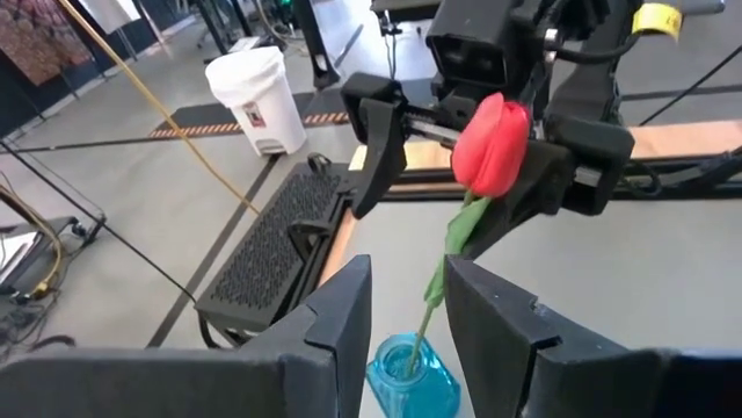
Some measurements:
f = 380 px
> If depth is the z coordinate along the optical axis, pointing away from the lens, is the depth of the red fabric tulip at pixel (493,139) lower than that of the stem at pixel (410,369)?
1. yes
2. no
1.
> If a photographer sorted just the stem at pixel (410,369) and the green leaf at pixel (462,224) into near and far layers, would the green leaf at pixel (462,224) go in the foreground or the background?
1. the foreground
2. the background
1.
